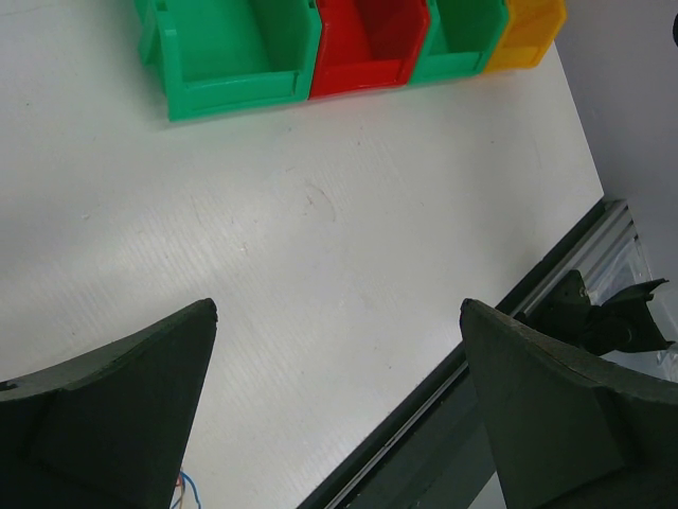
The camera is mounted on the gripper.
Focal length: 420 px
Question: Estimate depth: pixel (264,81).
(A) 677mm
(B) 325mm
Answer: B

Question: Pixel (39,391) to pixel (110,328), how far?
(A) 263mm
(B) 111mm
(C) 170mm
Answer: A

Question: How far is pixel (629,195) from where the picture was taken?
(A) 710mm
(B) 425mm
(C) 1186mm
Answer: A

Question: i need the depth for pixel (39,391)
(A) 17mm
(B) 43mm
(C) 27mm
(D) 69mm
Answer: D

